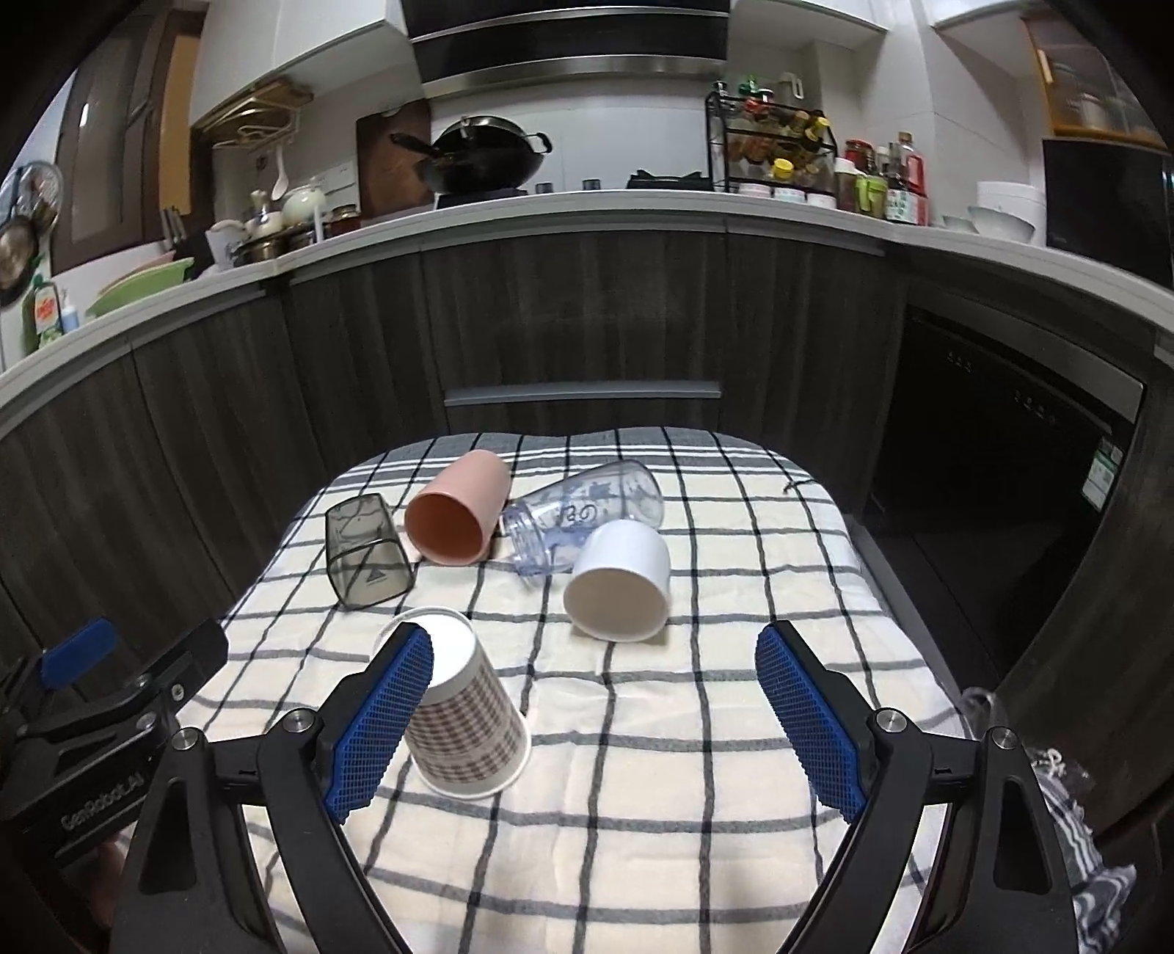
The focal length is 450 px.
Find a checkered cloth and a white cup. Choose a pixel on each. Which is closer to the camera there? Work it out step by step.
Checkered cloth: at (661, 808), depth ≈ 20.0 cm
White cup: at (621, 584), depth ≈ 27.8 cm
Compare the depths: 20.0 < 27.8
Closer to the camera: checkered cloth
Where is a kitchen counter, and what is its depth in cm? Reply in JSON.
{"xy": [661, 206], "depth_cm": 68.4}
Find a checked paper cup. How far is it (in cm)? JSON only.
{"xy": [470, 723], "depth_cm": 18.7}
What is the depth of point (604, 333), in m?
0.856
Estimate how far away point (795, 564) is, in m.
0.357
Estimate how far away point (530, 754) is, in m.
0.233
